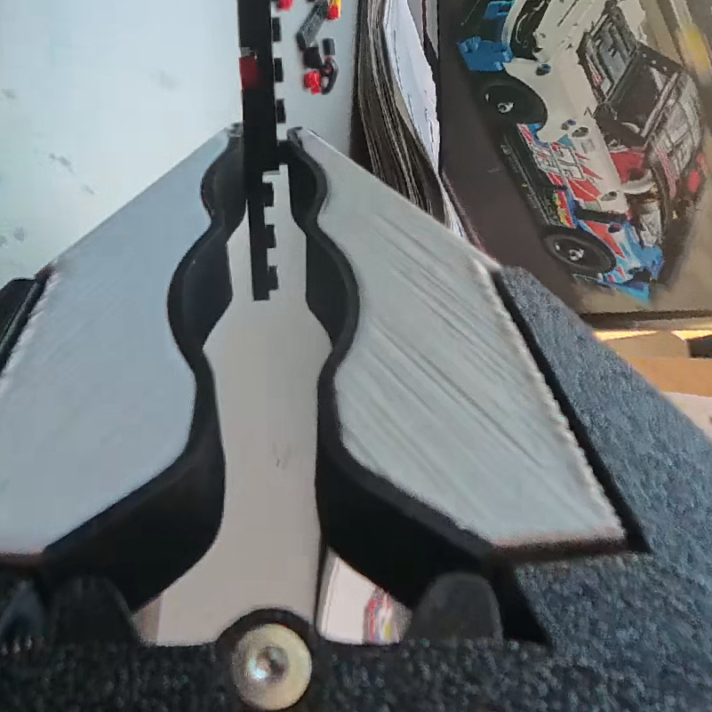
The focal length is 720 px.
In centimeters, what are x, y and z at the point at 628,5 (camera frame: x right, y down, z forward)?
(23.7, -31.1, 60.8)

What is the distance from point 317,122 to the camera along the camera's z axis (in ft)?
1.021

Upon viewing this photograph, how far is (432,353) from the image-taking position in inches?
3.43

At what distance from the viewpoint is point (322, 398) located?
82mm

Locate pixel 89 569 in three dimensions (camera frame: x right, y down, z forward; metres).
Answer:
(-0.024, 0.018, 0.066)

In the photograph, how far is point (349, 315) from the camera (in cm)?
9.3

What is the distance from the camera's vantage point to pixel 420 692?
0.057 m

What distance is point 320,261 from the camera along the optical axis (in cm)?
10.5

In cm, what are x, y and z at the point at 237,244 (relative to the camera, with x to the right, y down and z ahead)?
(-3.9, -3.7, 22.7)

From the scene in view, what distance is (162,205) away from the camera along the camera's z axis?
0.342 feet

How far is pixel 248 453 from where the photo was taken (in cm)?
24.3

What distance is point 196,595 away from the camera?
0.211 metres
